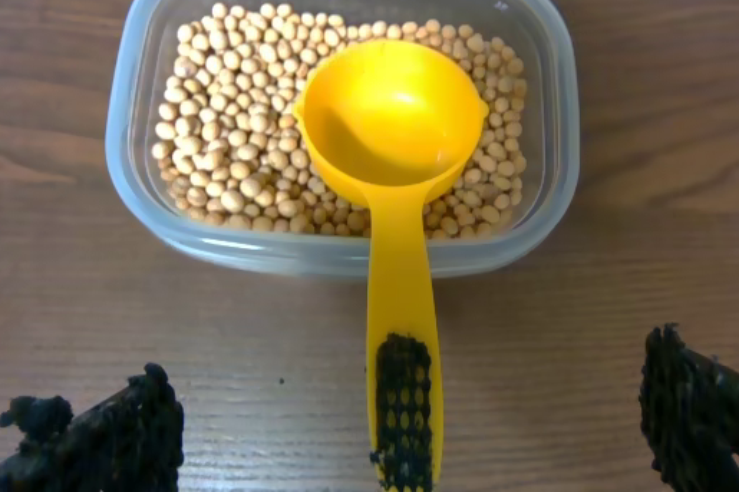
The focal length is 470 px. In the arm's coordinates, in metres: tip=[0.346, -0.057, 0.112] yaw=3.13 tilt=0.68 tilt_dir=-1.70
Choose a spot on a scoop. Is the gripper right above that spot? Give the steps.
Scoop: pixel (392, 111)
Going straight down, the gripper lands at: (379, 386)
Gap right in the picture ≈ 0.006 m
Gap up in the picture ≈ 0.104 m
Picture right, in the arm's axes = (cos(yaw), sin(yaw)) = (cos(3.13), sin(3.13)) = (-1.000, 0.012)
Picture up, in the arm's axes = (-sin(yaw), cos(yaw)) = (-0.012, -1.000)
Move = gap right × picture right + gap up × picture up = 0.006 × (-1.000, 0.012) + 0.104 × (-0.012, -1.000) = (-0.007, -0.104) m
Goal = tip + move = (0.346, -0.057) + (-0.007, -0.104) = (0.339, -0.161) m
Distance to move = √((-0.007)² + (-0.104)²) = 0.104 m
Lined up (within 0.02 m)? 0.104 ≥ 0.02, so no
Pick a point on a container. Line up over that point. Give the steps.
Container: pixel (494, 3)
Going straight down, the gripper lands at: (379, 386)
Gap right in the picture ≈ 0.044 m
Gap up in the picture ≈ 0.144 m
Picture right, in the arm's axes = (cos(yaw), sin(yaw)) = (cos(3.13), sin(3.13)) = (-1.000, 0.012)
Picture up, in the arm's axes = (-sin(yaw), cos(yaw)) = (-0.012, -1.000)
Move = gap right × picture right + gap up × picture up = 0.044 × (-1.000, 0.012) + 0.144 × (-0.012, -1.000) = (-0.046, -0.143) m
Goal = tip + move = (0.346, -0.057) + (-0.046, -0.143) = (0.300, -0.200) m
Distance to move = √((-0.046)² + (-0.143)²) = 0.150 m
Lined up before the move (within 0.02 m)? 0.150 ≥ 0.02, so no
